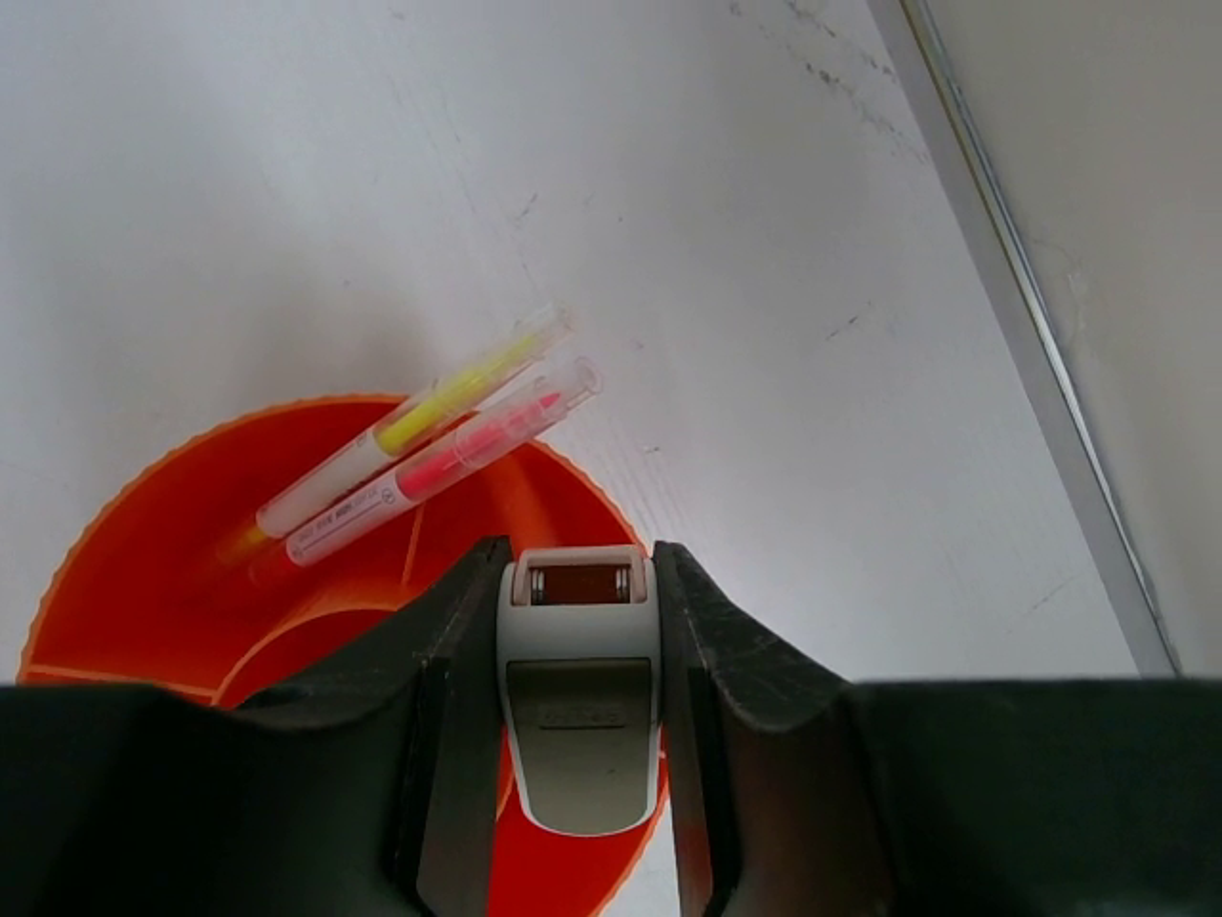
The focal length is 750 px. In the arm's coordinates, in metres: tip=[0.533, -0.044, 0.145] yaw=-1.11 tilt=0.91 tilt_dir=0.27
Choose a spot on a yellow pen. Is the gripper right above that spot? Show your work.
Yellow pen: at (451, 396)
Spot straight below the gripper: (587, 550)
Gap right in the picture: about -0.026 m
Gap up in the picture: about 0.032 m
Picture right, in the arm's axes = (cos(yaw), sin(yaw)) = (cos(-1.11), sin(-1.11)) = (0.445, -0.896)
Picture up, in the arm's axes = (-sin(yaw), cos(yaw)) = (0.896, 0.445)
Move = gap right * picture right + gap up * picture up = -0.026 * (0.445, -0.896) + 0.032 * (0.896, 0.445) = (0.017, 0.038) m
New position = tip + move = (0.533, -0.044) + (0.017, 0.038) = (0.550, -0.006) m
Length of the move = sqrt(0.017^2 + 0.038^2) = 0.042 m
Lined up (within 0.02 m)? 0.042 >= 0.02, so no
